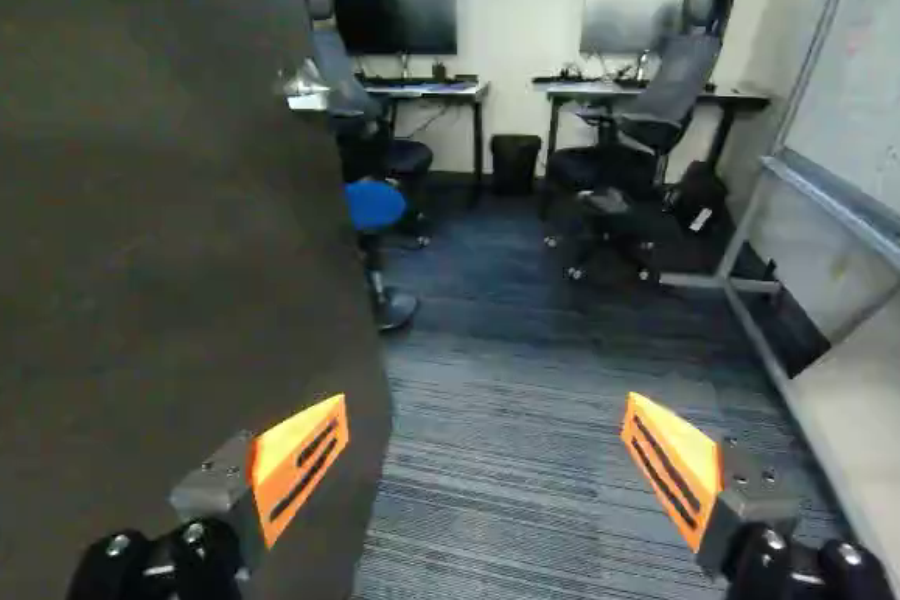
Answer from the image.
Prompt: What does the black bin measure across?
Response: Roughly 0.32 m

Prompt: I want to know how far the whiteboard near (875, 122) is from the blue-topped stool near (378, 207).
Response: Roughly 1.51 m

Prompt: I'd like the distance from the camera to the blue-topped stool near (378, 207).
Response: Roughly 1.38 m

